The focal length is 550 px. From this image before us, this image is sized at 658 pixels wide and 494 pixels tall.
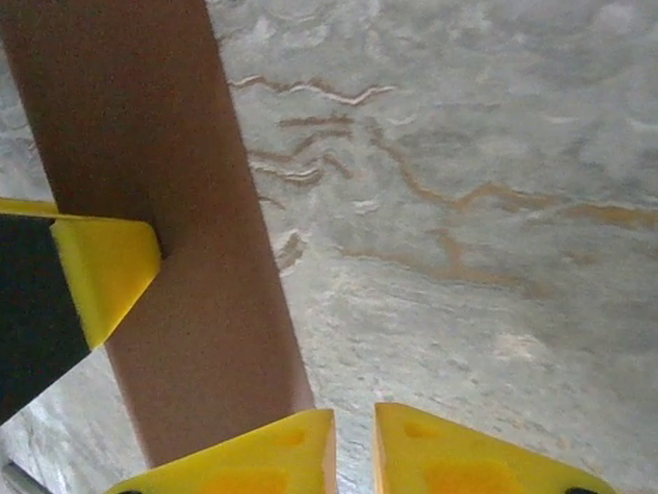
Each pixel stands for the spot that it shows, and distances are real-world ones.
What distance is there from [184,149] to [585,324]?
0.112 meters

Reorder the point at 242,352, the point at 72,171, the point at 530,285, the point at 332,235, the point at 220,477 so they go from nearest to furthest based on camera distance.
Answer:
the point at 220,477 → the point at 530,285 → the point at 332,235 → the point at 242,352 → the point at 72,171

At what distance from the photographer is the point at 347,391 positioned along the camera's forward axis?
14.3 centimetres

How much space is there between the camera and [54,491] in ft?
1.628

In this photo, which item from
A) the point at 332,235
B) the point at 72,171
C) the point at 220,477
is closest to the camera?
the point at 220,477

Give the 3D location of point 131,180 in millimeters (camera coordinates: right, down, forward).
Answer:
(-63, -21, 178)

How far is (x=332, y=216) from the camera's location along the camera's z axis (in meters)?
0.124

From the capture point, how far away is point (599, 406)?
94 mm

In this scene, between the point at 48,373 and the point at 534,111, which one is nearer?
the point at 534,111

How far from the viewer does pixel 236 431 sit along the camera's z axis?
0.624 ft

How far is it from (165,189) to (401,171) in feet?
0.290

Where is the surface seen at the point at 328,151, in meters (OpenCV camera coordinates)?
(0.000, -0.021, 0.118)

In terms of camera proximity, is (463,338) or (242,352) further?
(242,352)

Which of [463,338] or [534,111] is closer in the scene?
[534,111]

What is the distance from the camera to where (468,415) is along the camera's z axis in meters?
0.116

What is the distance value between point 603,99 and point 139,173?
0.454ft

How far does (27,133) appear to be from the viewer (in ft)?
0.801

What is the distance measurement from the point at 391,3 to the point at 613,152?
46mm

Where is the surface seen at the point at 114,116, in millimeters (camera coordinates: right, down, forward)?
(-67, -41, 172)

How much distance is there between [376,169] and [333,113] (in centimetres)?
1.5

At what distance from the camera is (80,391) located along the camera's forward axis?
322 mm

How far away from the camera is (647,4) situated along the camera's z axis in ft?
0.225

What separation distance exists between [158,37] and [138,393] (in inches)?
5.85
